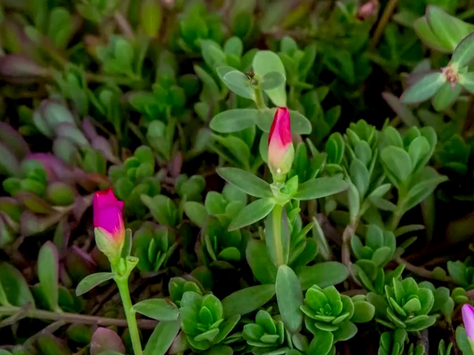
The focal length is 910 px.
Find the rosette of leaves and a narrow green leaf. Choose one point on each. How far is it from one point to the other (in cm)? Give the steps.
Rosette of leaves: at (409, 167), depth ~ 28.6 cm
Narrow green leaf: at (289, 298), depth ~ 25.7 cm
Difference across the image ~ 5.3 cm
Depth difference = 28.6 - 25.7 = 2.9 cm
Distance = sqrt(difference across the image**2 + depth difference**2) = sqrt(5.3**2 + 2.9**2) = 6.0 cm
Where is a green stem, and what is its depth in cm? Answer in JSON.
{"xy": [133, 328], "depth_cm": 24.5}
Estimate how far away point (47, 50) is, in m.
0.37
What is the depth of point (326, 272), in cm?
27.0
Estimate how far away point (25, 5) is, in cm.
38.8
